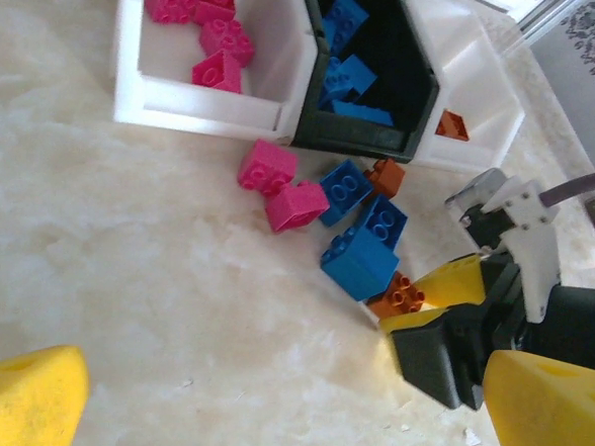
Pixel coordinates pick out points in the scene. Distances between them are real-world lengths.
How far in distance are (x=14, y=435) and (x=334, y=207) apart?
24.2 cm

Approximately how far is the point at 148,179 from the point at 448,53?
0.373 m

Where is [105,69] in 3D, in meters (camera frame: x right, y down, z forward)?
(-0.134, -0.107, 0.271)

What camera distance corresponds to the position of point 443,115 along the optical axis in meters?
0.401

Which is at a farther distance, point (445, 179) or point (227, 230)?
point (445, 179)

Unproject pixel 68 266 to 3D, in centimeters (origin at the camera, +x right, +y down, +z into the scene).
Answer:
(-12.4, 2.3, 20.9)

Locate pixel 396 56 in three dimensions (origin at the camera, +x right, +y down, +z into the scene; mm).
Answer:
(88, -149, 357)

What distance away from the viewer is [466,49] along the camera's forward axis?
43.7cm

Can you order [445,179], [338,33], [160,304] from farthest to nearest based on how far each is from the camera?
1. [445,179]
2. [338,33]
3. [160,304]

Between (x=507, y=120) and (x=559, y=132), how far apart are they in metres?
0.307

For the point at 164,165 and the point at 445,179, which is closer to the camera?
the point at 164,165

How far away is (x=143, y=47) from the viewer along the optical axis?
0.959 ft

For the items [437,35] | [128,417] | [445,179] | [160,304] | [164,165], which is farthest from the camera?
[437,35]

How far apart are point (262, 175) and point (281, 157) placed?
0.74 inches

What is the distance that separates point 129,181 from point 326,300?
0.155 m

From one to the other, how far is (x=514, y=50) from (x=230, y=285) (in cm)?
68.4

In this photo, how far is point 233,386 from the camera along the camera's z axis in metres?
0.227

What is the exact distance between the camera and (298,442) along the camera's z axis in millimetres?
232

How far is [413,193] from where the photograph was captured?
383 millimetres

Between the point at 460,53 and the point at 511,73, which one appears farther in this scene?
the point at 511,73

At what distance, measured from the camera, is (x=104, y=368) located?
198 mm

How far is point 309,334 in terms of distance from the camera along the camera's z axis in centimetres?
26.5

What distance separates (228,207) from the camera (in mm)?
274
